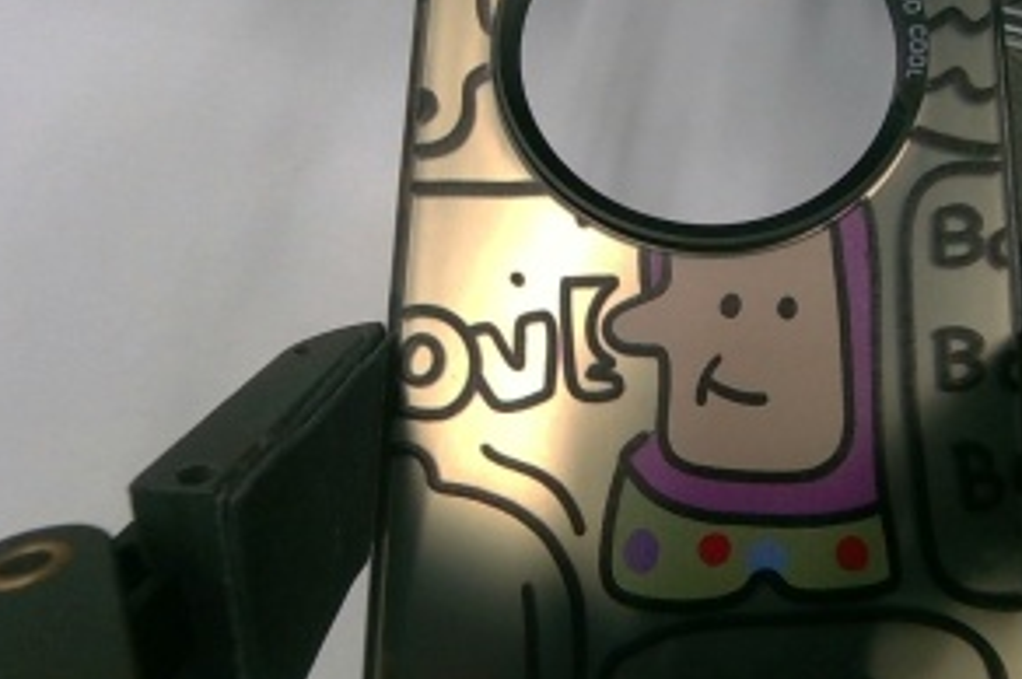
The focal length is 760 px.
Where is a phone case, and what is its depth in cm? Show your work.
Pixel: (705, 523)
Edges: (393, 314), (1016, 314)
Apparent size = 1016 - 393 = 623 px
True size: about 7.1 cm
Distance = focal length * true size / apparent size = 760 * 7.1 / 623 = 8.7 cm
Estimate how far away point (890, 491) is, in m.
0.082
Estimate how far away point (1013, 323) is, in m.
0.085
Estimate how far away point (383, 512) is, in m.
0.084
